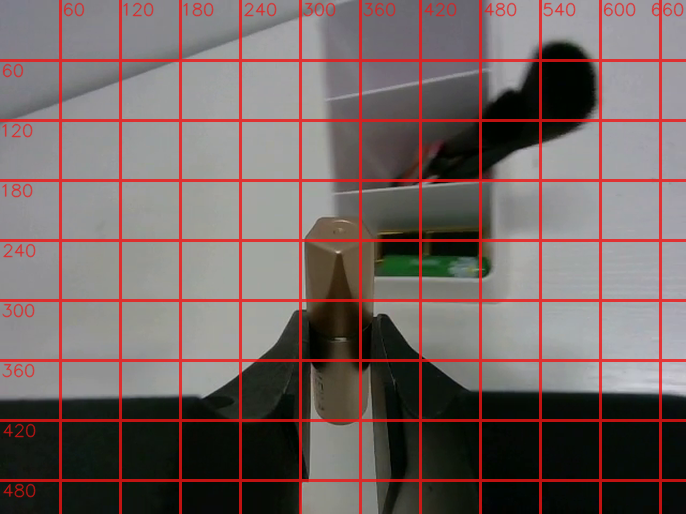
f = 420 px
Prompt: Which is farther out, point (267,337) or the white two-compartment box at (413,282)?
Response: point (267,337)

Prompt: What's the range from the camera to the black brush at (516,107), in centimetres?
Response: 16.8 centimetres

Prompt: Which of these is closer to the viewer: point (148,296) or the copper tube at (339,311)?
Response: the copper tube at (339,311)

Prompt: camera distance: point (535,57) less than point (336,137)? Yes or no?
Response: yes

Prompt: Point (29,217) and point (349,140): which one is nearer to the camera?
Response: point (349,140)

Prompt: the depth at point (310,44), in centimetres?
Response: 42.9 centimetres

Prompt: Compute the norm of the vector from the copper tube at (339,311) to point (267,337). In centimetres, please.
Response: 24.2 centimetres

